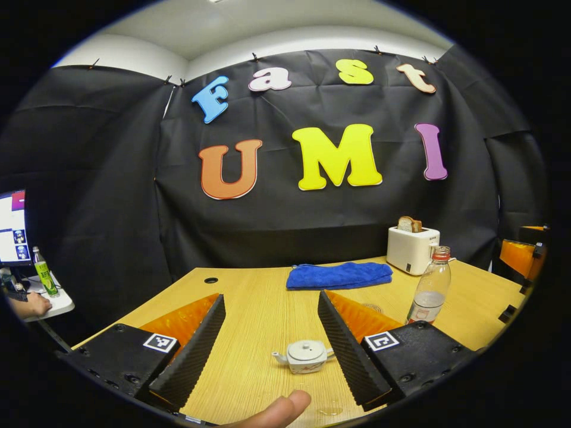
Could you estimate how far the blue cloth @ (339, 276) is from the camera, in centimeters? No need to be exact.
54 centimeters

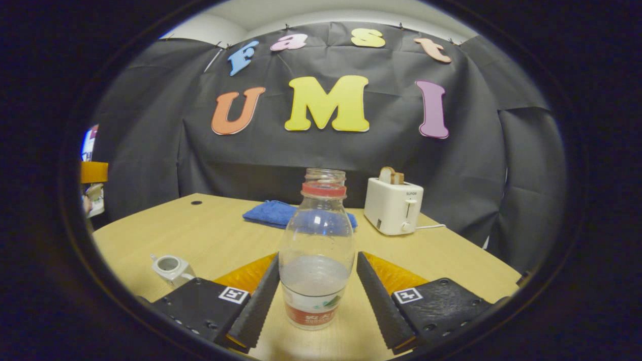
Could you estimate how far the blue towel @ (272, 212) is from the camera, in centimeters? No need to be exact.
46 centimeters

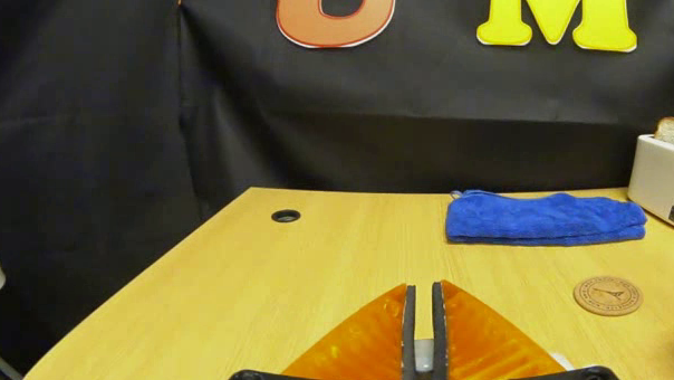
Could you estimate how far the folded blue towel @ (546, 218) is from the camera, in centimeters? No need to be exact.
48 centimeters

